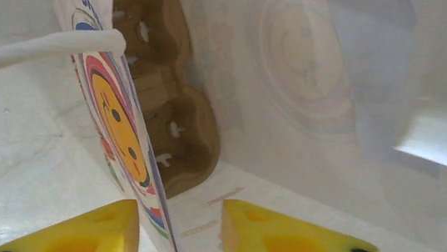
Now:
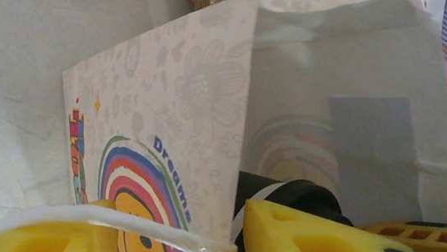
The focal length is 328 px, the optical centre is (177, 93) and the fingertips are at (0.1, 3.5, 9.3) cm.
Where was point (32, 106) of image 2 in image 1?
[39, 37]
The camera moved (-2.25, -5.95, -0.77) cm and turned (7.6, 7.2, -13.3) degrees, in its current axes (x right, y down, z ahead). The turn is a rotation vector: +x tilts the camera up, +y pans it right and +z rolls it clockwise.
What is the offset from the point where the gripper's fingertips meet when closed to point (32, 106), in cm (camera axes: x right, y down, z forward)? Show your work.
Match in image 1: (39, 37)
Lens distortion: small
With the camera's turn undone = (39, 37) rotated by (-7.6, -7.2, 13.3) degrees = (4, 43)
Shift in y = 43 - 106 = -63 px
Pixels from centre = 43 - 93 = -50 px
Depth = (focal length · move down - pixels from centre · move ahead) / shift = (328 · (-5.95) - (-50) · (-0.77)) / (-63) = (-1951.6 - 38.5) / (-63) = -1990.1 / (-63) = 31.6 cm
Right of the camera = (x - centre x) · depth / focal length = (32 - 177) · 31.6 / 328 = -14.0 cm
Down from the camera = (y - centre y) · depth / focal length = (106 - 93) · 31.6 / 328 = 1.3 cm
Offset = (right, down, depth) - fingertips = (-14.0, 1.3, 31.6) - (0.1, 3.5, 9.3) = (-14.1, -2.2, 22.3) cm
Between the fingers? no
